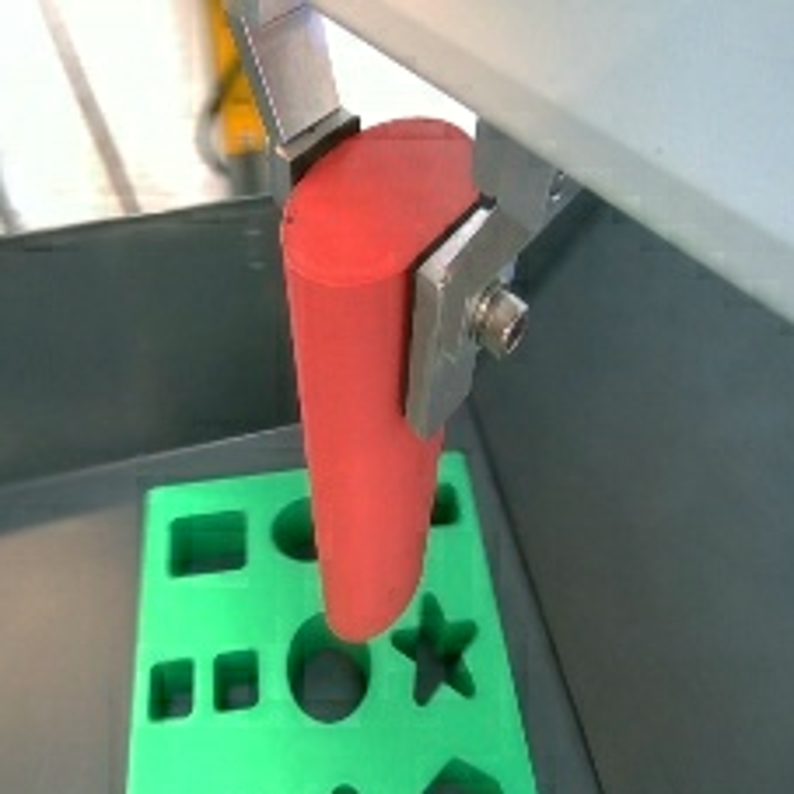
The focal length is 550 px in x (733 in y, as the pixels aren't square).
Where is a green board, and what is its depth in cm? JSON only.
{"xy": [274, 753], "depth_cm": 31.3}
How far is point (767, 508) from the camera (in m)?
0.31
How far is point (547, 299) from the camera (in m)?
0.45
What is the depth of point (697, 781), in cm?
31.4
